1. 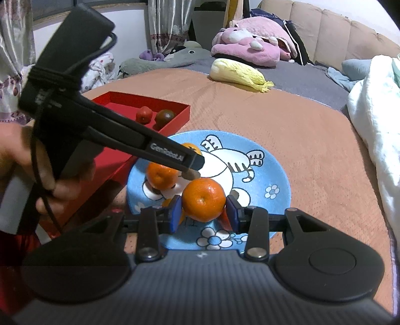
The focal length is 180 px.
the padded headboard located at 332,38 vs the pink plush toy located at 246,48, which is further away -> The padded headboard.
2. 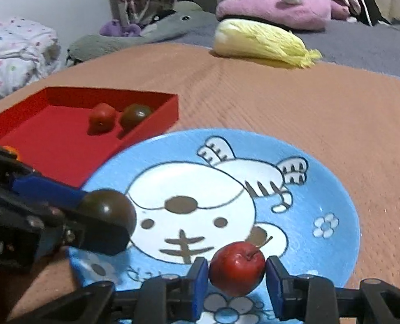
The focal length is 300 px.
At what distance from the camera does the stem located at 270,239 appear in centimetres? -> Approx. 21.3 centimeters.
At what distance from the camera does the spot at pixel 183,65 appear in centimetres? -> Approx. 54.9 centimeters.
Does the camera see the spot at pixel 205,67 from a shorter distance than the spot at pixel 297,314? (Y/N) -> N.
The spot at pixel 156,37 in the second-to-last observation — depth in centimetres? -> Approx. 138.8 centimeters.
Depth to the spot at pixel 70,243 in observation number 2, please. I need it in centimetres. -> Approx. 13.0 centimeters.
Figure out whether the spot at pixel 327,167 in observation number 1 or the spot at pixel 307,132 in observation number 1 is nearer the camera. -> The spot at pixel 327,167 in observation number 1.
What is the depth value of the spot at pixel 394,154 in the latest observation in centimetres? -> Approx. 28.6 centimeters.
